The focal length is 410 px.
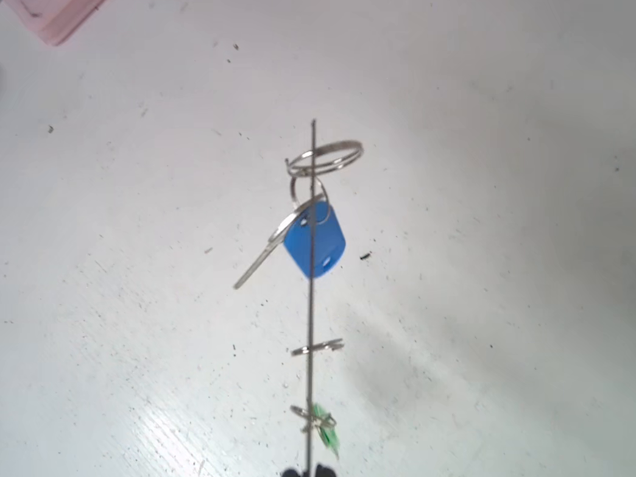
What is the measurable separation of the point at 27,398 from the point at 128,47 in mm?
338

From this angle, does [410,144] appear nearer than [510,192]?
No

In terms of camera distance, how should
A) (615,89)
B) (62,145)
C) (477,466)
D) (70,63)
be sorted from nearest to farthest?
(477,466) → (615,89) → (62,145) → (70,63)

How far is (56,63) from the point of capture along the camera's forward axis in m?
0.46

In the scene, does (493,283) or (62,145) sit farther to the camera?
(62,145)

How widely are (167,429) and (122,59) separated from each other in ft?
1.15

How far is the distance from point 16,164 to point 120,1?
20.1 cm

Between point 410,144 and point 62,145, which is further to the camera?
point 62,145

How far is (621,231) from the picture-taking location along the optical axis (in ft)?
0.96

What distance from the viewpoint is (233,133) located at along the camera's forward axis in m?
0.38

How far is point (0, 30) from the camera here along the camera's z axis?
0.49 metres

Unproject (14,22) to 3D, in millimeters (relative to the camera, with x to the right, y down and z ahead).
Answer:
(-363, -240, 490)

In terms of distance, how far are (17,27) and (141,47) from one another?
0.605ft

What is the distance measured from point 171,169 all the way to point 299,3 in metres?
0.20

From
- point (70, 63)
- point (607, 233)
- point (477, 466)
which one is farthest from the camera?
point (70, 63)

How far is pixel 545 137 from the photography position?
322mm

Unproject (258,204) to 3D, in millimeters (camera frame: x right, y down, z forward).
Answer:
(-52, -26, 355)

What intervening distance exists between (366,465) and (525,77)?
0.997 feet

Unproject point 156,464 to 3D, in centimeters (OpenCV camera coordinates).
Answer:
(-12.7, 16.5, 31.1)

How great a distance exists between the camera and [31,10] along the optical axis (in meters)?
0.45

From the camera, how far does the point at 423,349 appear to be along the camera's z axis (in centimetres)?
29.6

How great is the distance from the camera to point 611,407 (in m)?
0.26

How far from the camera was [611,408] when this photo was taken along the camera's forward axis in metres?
0.26
